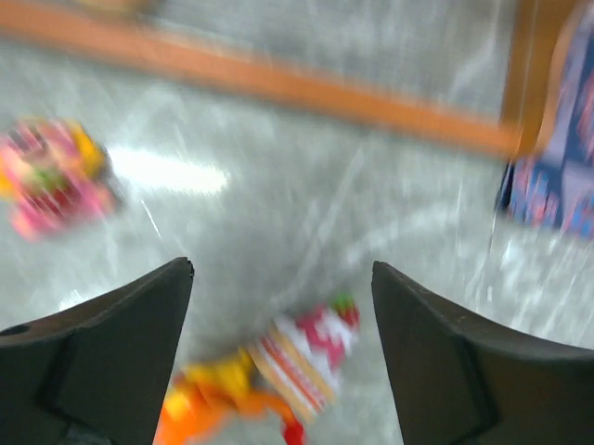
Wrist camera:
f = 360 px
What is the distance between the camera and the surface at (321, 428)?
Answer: 260 millimetres
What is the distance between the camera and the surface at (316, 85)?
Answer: 228 millimetres
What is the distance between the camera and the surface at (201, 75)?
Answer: 214 millimetres
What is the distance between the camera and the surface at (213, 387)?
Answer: 205 millimetres
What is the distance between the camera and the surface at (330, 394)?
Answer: 219 millimetres
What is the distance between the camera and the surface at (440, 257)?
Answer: 278 millimetres
